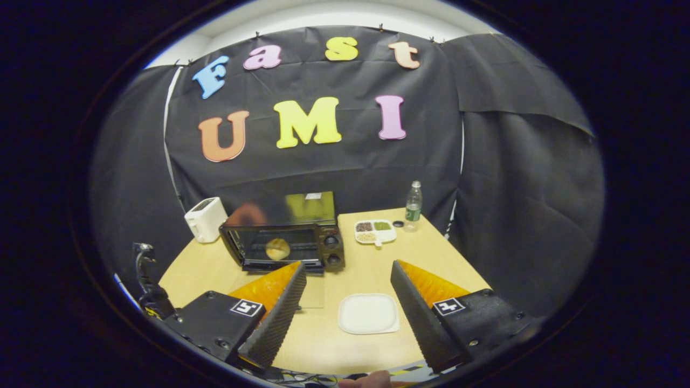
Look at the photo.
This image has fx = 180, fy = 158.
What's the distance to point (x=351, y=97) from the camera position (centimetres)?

approximately 79.4cm

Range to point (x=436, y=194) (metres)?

approximately 0.972m

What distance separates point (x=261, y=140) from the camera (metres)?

approximately 0.797m

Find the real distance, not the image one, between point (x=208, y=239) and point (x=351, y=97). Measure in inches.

approximately 42.4in

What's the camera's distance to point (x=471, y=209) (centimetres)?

approximately 82.2cm

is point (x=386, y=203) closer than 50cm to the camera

nope

